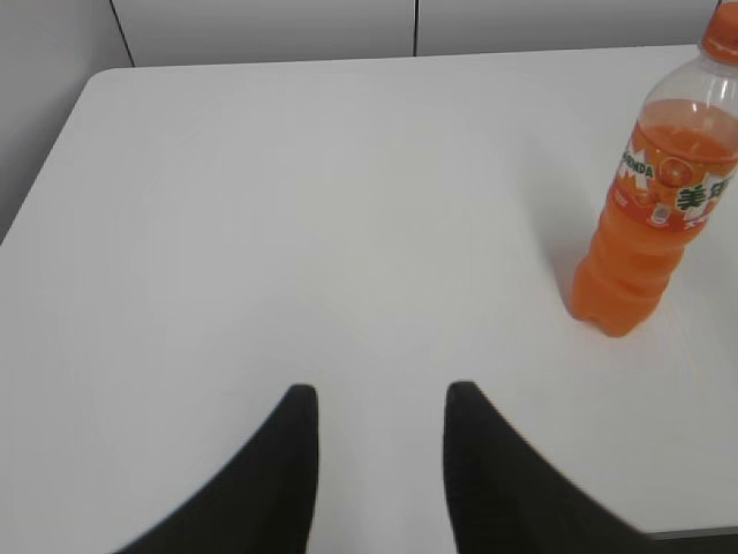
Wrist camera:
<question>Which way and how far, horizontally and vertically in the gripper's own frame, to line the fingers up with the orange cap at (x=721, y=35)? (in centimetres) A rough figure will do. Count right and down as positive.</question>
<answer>[17, -8]</answer>
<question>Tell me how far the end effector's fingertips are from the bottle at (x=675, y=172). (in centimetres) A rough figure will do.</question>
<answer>27</answer>
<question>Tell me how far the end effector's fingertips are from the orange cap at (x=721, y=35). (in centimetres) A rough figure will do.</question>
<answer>27</answer>
